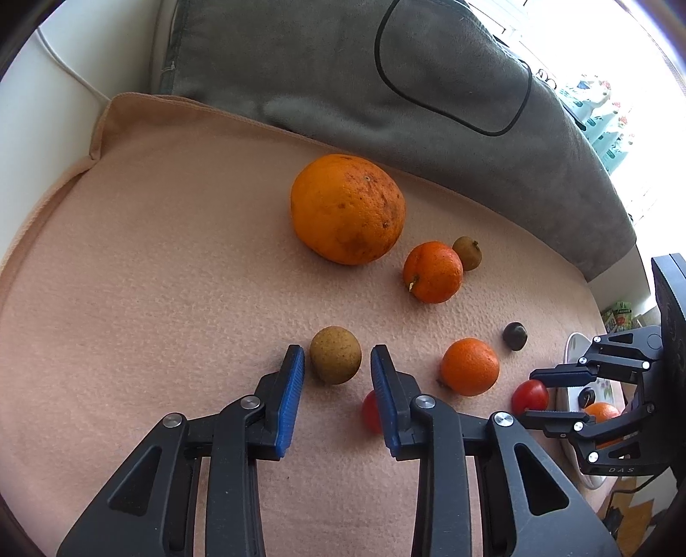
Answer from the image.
Operator: So in this shot, is the red tomato at column 370, row 411 right or left of the peach cloth at column 160, row 281?
Robot: Right.
Operator: Relative to the small brown round fruit at column 334, row 347, is the peach cloth at column 160, row 281 on the left or the right in the image?
Robot: Left.
Operator: To head to the peach cloth at column 160, row 281, should the red tomato at column 370, row 411 move down or up in the image?
Robot: Up.
Operator: Is the width of the small brown round fruit at column 334, row 347 over 2 inches? (Y/N)
Robot: N.
